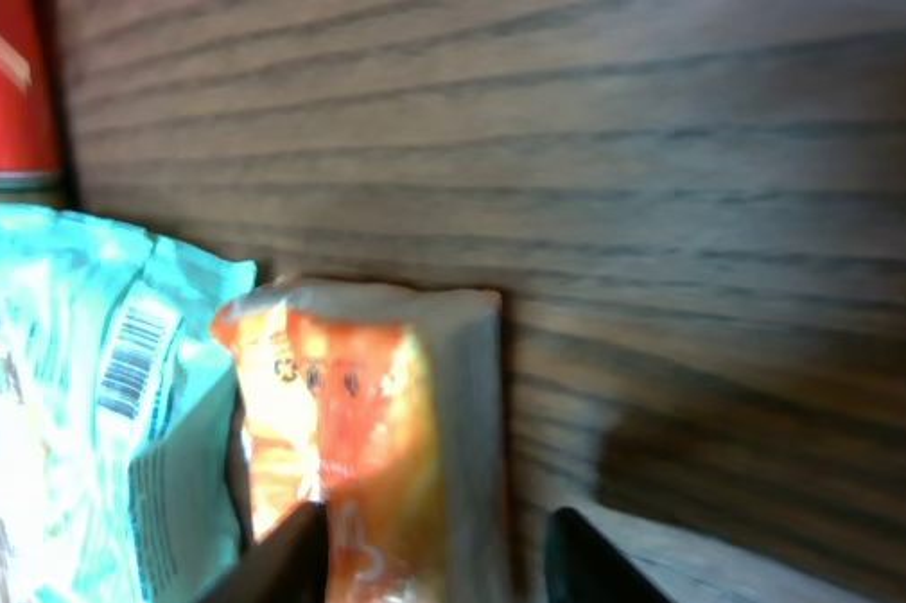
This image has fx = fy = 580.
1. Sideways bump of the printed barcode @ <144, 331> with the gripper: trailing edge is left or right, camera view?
Right
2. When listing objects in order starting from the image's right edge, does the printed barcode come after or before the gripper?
After
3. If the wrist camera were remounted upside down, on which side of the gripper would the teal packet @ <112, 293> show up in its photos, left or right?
Right
